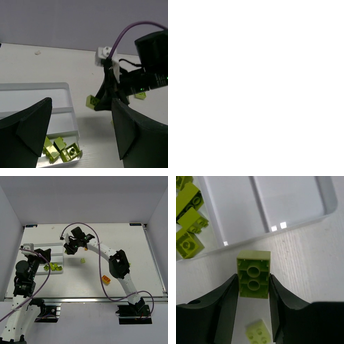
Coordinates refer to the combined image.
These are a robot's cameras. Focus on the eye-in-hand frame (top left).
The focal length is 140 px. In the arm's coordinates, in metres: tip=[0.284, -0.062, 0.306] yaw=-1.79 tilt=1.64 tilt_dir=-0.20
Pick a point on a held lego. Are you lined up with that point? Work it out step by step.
Held lego: pixel (92, 101)
Spot straight below the gripper: (54, 166)
Offset right in the image ~ 0.073 m
Offset up in the image ~ 0.141 m
Image right, in the arm's axes = (cos(yaw), sin(yaw)) = (cos(-1.79), sin(-1.79)) = (-0.217, -0.976)
Image up, in the arm's axes = (-sin(yaw), cos(yaw)) = (0.976, -0.217)
Move = offset right * image right + offset up * image up = 0.073 * (-0.217, -0.976) + 0.141 * (0.976, -0.217) = (0.122, -0.102) m
Target = tip + move = (0.284, -0.062) + (0.122, -0.102) = (0.406, -0.164) m
Distance to move = sqrt(0.122**2 + (-0.102)**2) = 0.159 m
Lined up (within 0.02 m)? 0.159 >= 0.02, so no
